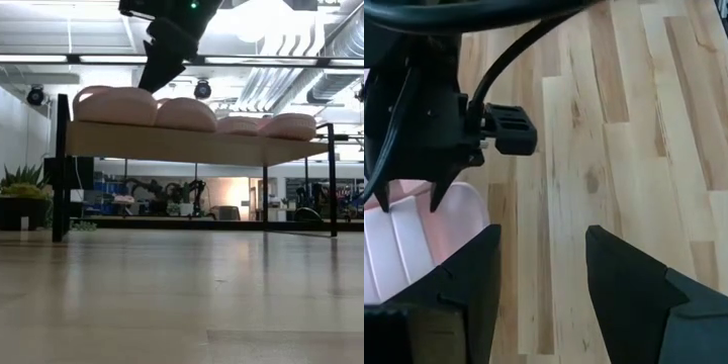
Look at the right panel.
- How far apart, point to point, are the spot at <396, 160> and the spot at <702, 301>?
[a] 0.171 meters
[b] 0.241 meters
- [a]
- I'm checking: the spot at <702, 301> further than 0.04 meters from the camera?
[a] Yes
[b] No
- [a]
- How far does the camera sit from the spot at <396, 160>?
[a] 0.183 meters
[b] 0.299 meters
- [a]
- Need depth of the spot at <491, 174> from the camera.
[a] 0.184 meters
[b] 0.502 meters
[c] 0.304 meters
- [b]
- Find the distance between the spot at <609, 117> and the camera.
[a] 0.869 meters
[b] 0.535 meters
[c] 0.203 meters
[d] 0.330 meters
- [b]
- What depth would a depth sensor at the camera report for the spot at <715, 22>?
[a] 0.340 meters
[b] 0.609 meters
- [b]
